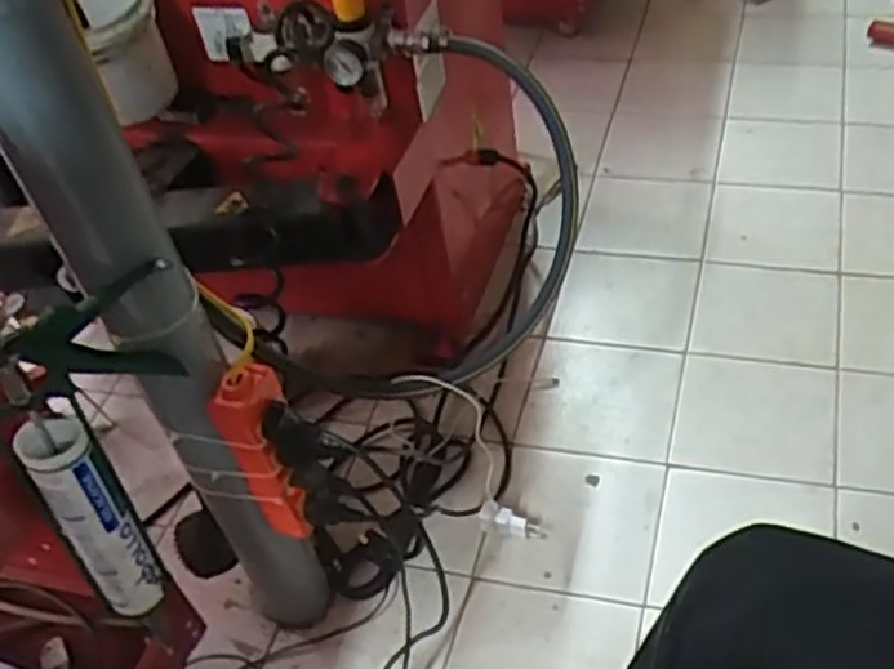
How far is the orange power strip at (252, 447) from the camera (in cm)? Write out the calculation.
Opposite edges: (247, 362), (284, 535)
Actual size ≈ 15.9 cm
Size in pixels = √((284 - 247)² + (535 - 362)²) = 177 px
Focal length ≈ 900 px
Distance = focal length · actual size / size in pixels = 900 · 15.9 / 177 = 80.8 cm
